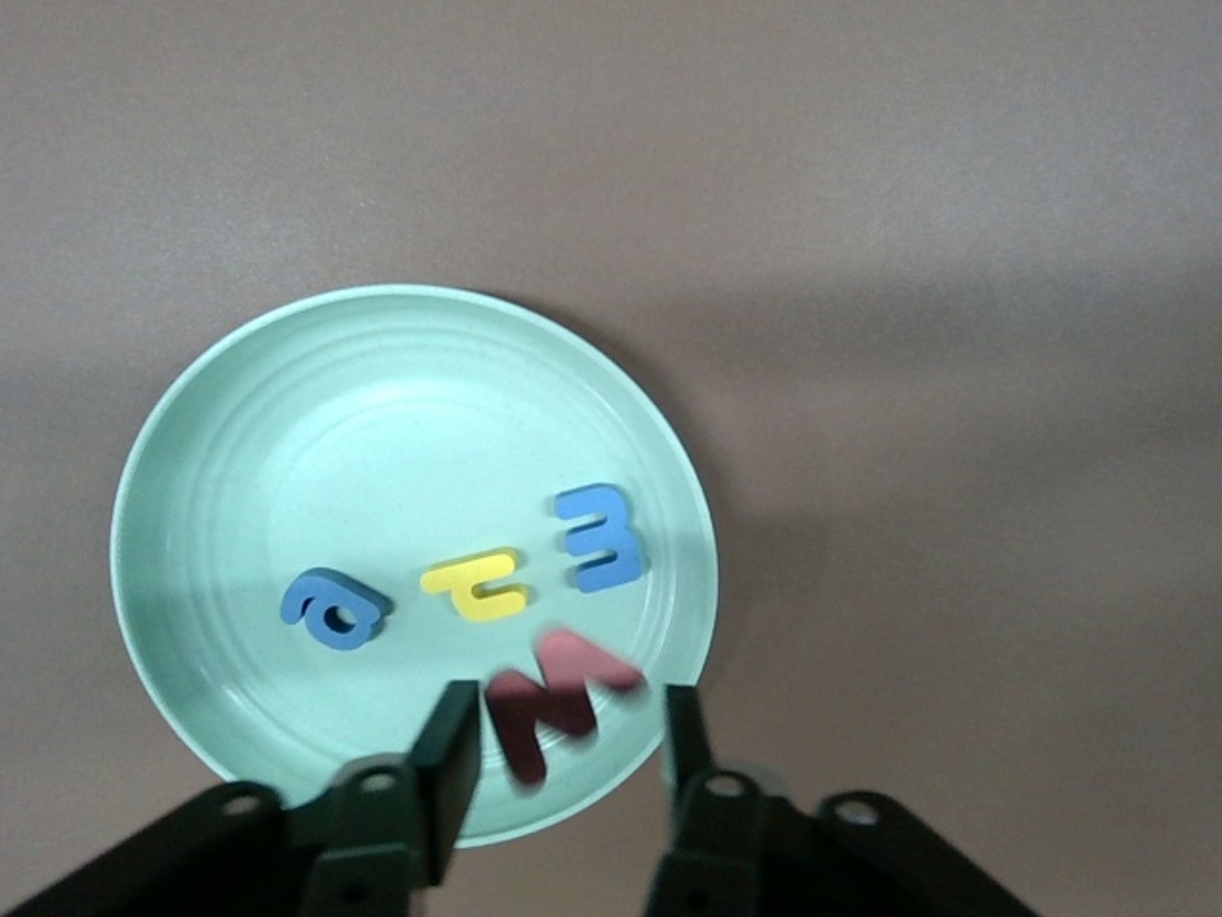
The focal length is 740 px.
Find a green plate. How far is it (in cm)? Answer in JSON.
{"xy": [379, 434], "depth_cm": 25.6}
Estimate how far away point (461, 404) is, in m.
0.254
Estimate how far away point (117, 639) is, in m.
0.275
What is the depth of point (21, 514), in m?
0.263
